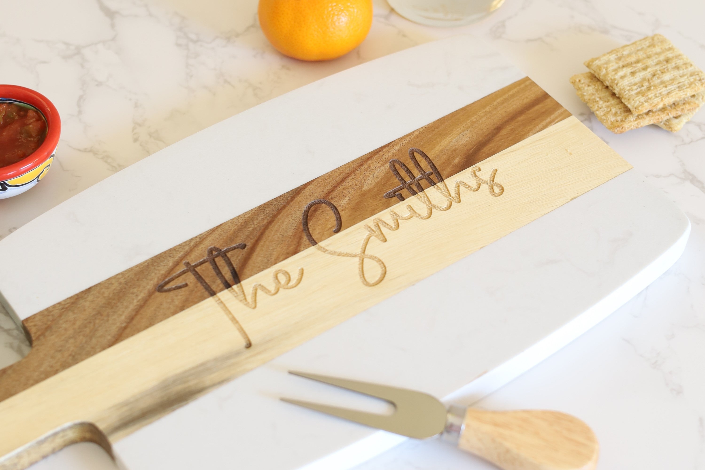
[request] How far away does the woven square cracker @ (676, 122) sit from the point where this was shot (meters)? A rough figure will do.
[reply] 0.43
